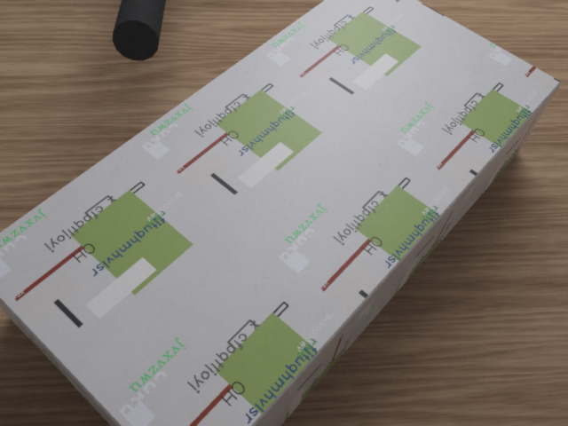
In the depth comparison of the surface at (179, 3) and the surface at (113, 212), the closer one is the surface at (113, 212).
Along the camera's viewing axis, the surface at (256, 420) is two hundred two millimetres out.
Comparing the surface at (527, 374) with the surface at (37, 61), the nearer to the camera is the surface at (527, 374).
